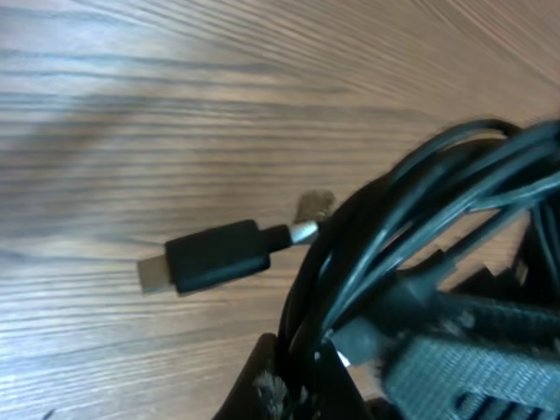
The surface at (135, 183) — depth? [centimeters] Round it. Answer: 24 centimeters
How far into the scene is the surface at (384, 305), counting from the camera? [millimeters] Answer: 100 millimeters
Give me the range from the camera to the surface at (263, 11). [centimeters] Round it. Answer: 26 centimeters
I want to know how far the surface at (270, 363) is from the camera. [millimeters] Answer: 79 millimeters
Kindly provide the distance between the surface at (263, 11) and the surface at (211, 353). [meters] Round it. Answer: 0.25 meters
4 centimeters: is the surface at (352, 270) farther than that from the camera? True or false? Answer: true
